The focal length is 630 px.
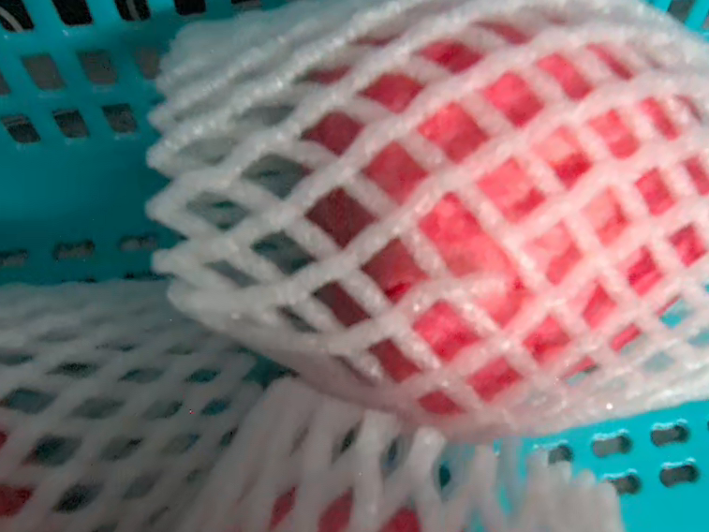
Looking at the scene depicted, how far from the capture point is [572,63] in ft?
0.297

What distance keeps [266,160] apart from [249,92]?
0.010m

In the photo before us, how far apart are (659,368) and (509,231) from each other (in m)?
0.037

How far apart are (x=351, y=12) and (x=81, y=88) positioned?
0.070 meters

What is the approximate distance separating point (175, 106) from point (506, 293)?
56 millimetres

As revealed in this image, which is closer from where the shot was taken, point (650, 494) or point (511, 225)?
point (511, 225)

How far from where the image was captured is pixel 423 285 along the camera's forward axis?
8.4 centimetres

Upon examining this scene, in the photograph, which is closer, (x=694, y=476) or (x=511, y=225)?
(x=511, y=225)

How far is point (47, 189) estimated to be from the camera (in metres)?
0.155

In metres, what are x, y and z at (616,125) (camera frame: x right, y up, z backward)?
(0.037, 0.018, -0.089)

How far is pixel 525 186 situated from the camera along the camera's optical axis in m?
0.085

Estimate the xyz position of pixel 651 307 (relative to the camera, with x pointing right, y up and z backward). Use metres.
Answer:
(0.044, -0.006, -0.090)

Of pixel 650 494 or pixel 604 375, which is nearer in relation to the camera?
pixel 604 375

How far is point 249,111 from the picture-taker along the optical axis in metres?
0.094

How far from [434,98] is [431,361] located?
0.108 feet

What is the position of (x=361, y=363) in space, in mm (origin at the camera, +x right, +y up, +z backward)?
(1, -13, -87)

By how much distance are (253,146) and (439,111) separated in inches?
1.02

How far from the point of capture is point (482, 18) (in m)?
0.093

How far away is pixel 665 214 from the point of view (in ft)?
0.291

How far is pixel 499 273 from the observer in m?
0.085

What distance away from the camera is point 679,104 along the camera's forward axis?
93 mm
